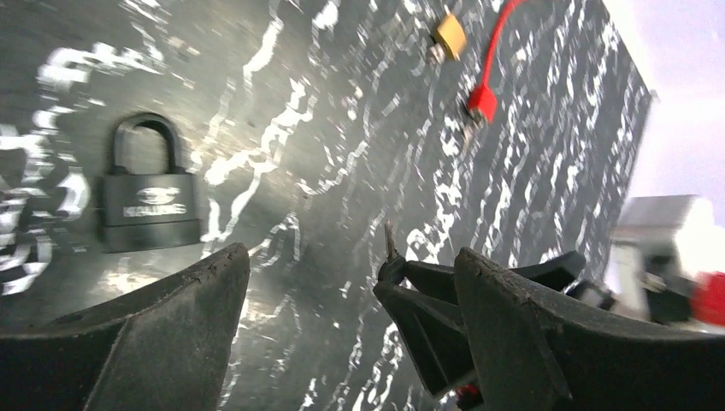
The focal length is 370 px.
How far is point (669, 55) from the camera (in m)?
0.680
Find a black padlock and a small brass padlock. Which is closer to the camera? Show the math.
Black padlock: at (150, 211), depth ≈ 22.7 cm
Small brass padlock: at (449, 36), depth ≈ 38.4 cm
Compare the depths: 22.7 < 38.4
Closer to the camera: black padlock
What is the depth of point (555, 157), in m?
0.559
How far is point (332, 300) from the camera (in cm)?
34.6
